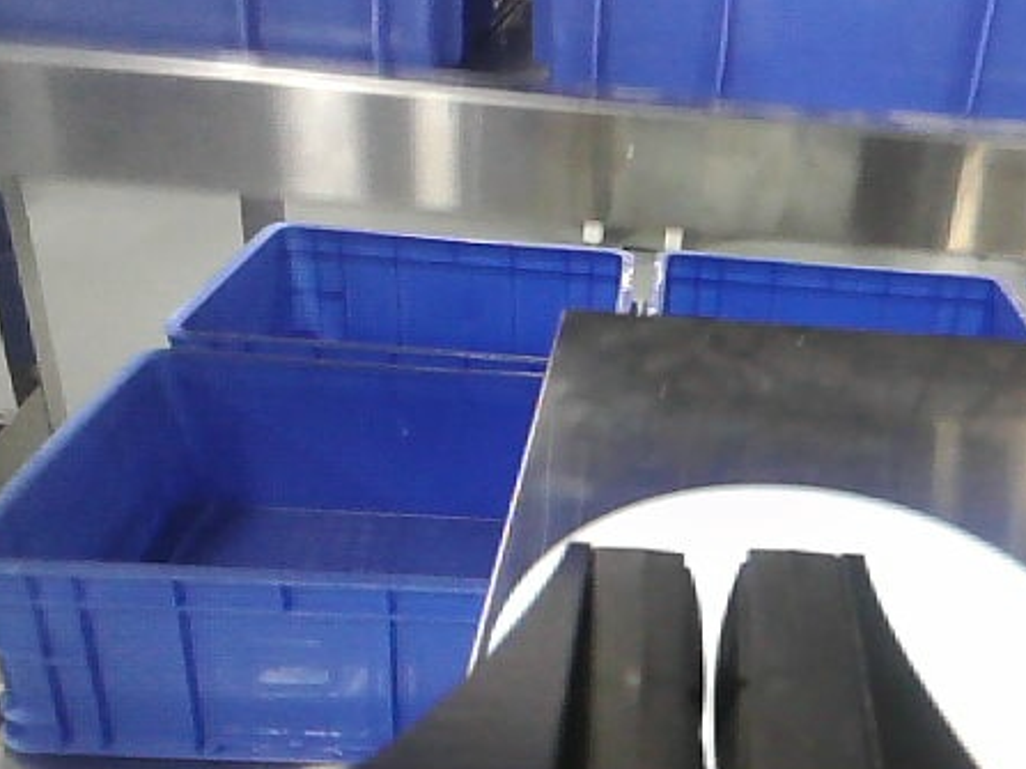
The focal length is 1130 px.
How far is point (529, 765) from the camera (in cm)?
7.7
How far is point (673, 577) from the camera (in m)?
0.111
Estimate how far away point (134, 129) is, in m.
0.549
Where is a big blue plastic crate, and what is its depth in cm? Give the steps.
Position in the image: (717, 288)
Opposite edges: (660, 282), (1019, 309)
Apparent size = sqrt((1019 - 660)^2 + (309 - 282)^2) = 360 px
Physical size ≈ 41.0 cm
Distance = focal length * physical size / apparent size = 1130 * 41.0 / 360 = 128.7 cm
